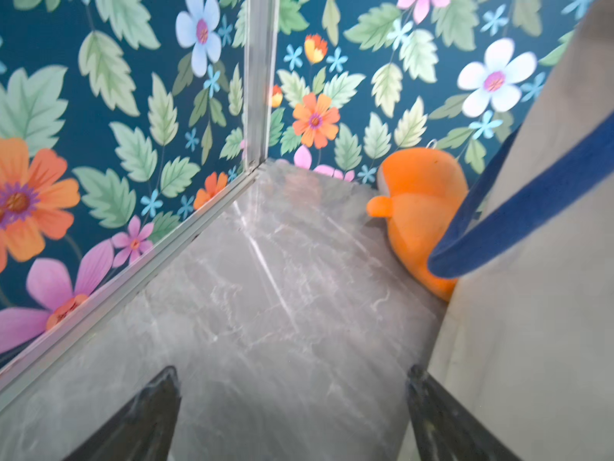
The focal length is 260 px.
Does the gap between the lens and the orange plush toy at (x=420, y=211) exceed 45 cm?
no
how far between point (x=429, y=431) and the orange plush toy at (x=420, y=211)
25.6 cm
Depth reading at point (x=302, y=53)?
43.4 cm
Check: point (x=190, y=240) nearer than 50 cm to camera?
yes
